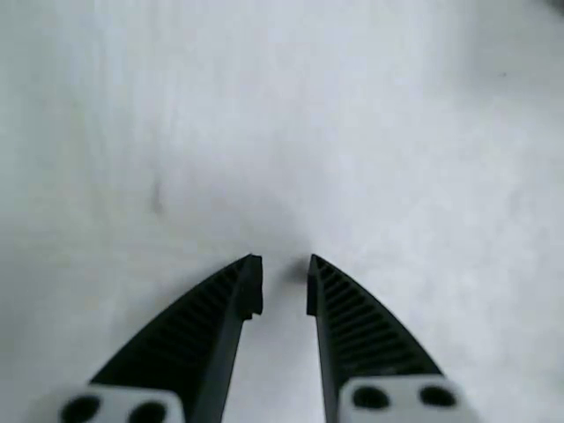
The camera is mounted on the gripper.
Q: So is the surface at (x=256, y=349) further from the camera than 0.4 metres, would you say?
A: no
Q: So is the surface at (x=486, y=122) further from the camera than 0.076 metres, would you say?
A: yes
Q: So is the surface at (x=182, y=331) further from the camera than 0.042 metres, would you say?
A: yes
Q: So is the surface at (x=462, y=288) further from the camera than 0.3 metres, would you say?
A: no
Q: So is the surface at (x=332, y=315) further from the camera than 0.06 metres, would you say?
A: yes
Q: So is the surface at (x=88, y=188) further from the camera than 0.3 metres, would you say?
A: no
